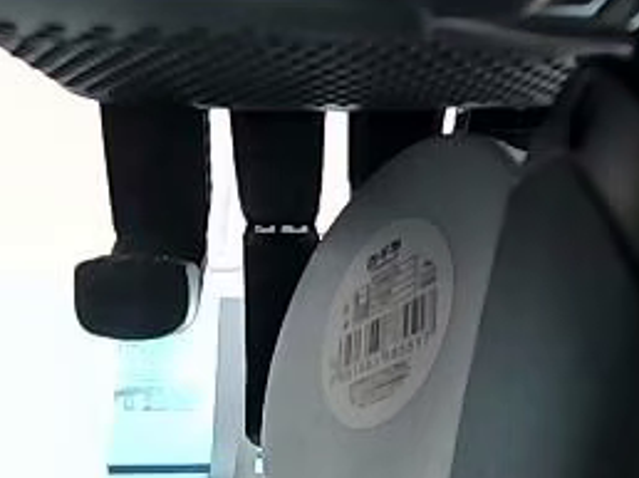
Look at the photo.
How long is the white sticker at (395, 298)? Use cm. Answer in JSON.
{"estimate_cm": 2.9}
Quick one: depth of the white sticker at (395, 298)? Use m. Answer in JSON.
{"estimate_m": 0.101}
